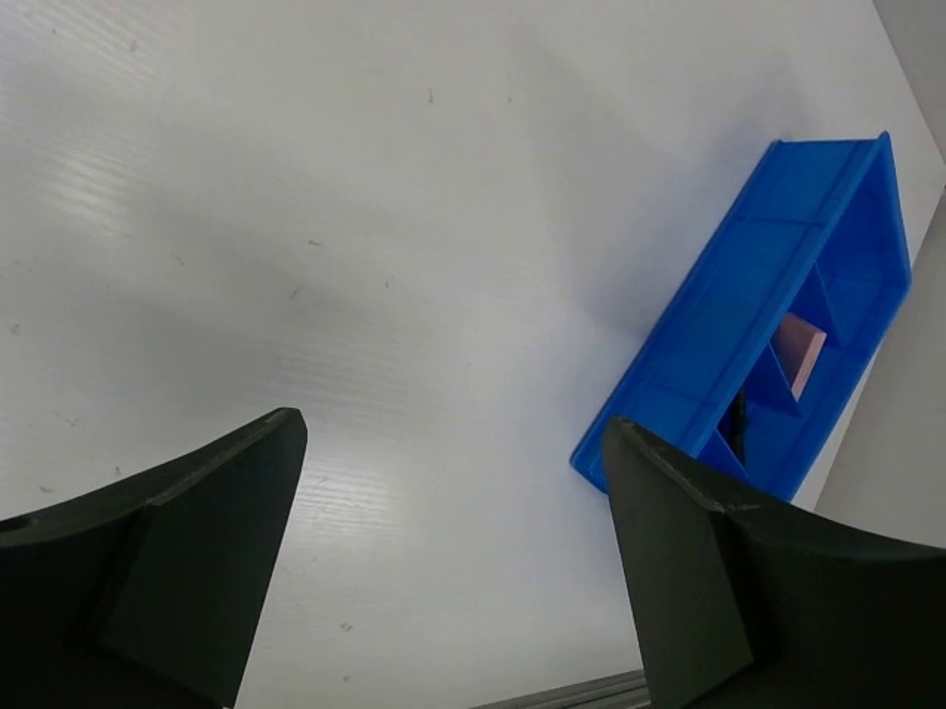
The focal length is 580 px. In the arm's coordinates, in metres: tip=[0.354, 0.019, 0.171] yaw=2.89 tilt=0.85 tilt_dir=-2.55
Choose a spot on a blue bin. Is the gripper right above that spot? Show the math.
Blue bin: pixel (809, 244)
Where the gripper would land: (255, 317)
Error right in the image ≈ 0.370 m
Error up in the image ≈ 0.023 m
Image right, in the arm's axes = (cos(yaw), sin(yaw)) = (cos(2.89), sin(2.89)) = (-0.969, 0.249)
Image up, in the arm's axes = (-sin(yaw), cos(yaw)) = (-0.249, -0.969)
Move = error right · image right + error up · image up = 0.370 · (-0.969, 0.249) + 0.023 · (-0.249, -0.969) = (-0.364, 0.070) m
New position = tip + move = (0.354, 0.019) + (-0.364, 0.070) = (-0.010, 0.089) m
Distance to move = √((-0.364)² + 0.070²) = 0.371 m
Lined up (within 0.02 m)? 0.371 ≥ 0.02, so no
